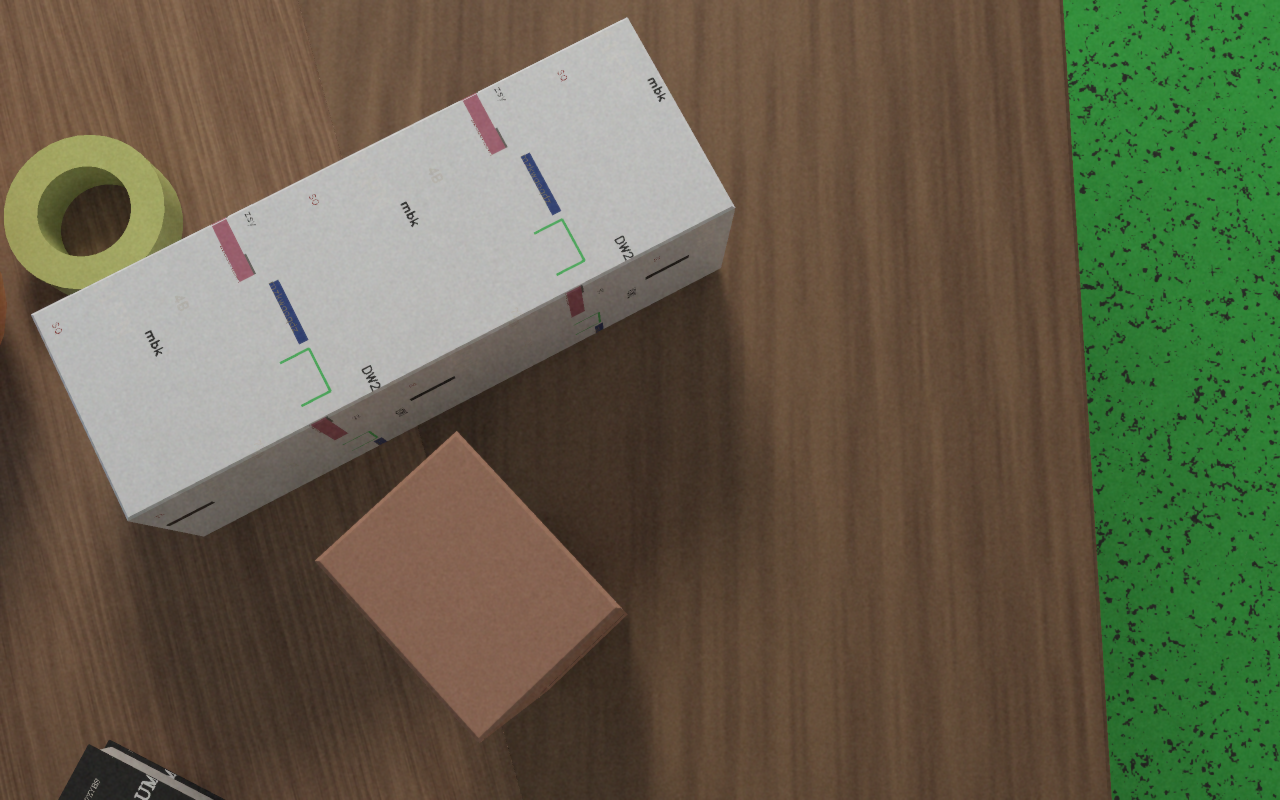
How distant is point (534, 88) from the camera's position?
407 millimetres

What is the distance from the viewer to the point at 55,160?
0.46m

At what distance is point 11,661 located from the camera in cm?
44.7

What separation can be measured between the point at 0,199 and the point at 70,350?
0.12 metres

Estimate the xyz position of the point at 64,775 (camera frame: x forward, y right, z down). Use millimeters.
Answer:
(441, -191, 125)

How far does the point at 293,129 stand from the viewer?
0.48 metres

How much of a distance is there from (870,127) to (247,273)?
0.739 ft

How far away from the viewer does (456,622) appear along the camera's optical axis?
252mm

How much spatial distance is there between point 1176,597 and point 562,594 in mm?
1082

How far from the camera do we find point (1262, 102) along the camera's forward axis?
4.201 ft

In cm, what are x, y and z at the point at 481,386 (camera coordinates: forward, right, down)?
(45.3, -5.4, -0.5)

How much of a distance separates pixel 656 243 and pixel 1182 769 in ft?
3.24

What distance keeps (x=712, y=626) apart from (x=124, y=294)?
0.707 feet

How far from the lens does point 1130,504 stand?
1216mm

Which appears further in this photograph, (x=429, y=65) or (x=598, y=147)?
(x=429, y=65)

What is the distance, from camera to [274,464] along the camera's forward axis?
41.0 cm

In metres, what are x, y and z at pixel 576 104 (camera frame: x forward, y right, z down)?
(0.406, -0.019, -0.090)

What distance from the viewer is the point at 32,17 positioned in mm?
485

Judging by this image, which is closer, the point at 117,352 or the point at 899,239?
the point at 117,352

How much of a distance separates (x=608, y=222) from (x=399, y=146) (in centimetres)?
6.8
